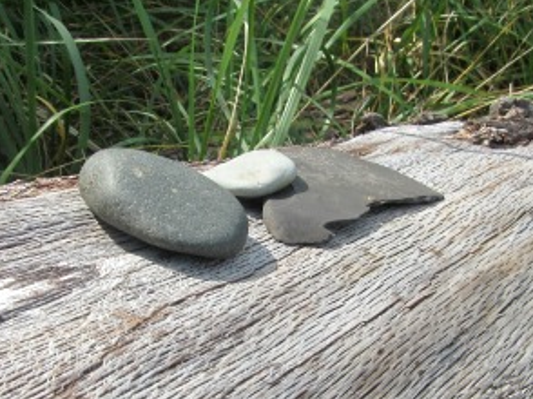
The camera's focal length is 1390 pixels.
Is the point at 125,378 less than 30 inches out from the lens? Write 1 for yes and 0 for no.
1

How much distance separates the camera from the oval gray pebble seen at 164,204?
Around 22.9 inches

What's the as-the-crow-flies distance from the small white stone seen at 254,173 to the point at 517,365?
Around 6.1 inches

What distance separates the smooth gray stone seen at 334,194 from the oval gray pebble seen at 164,204?
Around 3.8 inches

Would you say the point at 19,378 or the smooth gray stone seen at 334,194 is farther from the camera?
The smooth gray stone seen at 334,194

What's the as-the-crow-flies distance from the point at 19,378 to the point at 368,260?
Around 6.9 inches

